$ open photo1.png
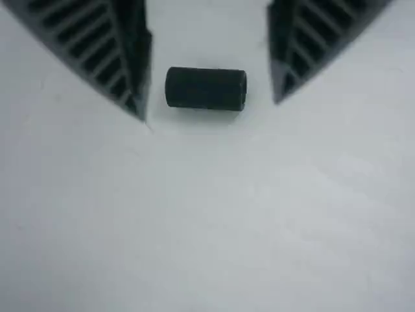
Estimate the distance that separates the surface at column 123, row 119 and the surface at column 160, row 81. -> 1.8 inches
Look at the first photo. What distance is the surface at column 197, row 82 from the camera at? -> 8.3 inches
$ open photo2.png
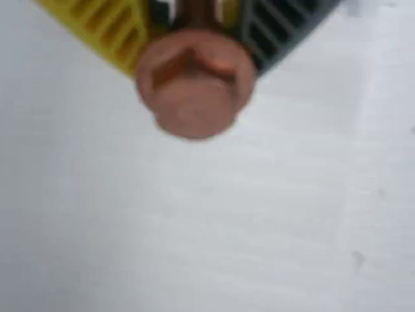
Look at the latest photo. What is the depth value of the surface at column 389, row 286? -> 10.5 inches
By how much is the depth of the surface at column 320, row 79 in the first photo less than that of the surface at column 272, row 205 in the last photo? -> 2.1 inches
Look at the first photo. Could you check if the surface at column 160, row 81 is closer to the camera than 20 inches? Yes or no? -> yes
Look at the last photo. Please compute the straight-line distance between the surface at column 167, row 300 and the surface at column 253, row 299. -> 3.3 inches
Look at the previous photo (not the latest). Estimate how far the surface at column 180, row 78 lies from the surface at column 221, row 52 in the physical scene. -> 1.9 inches
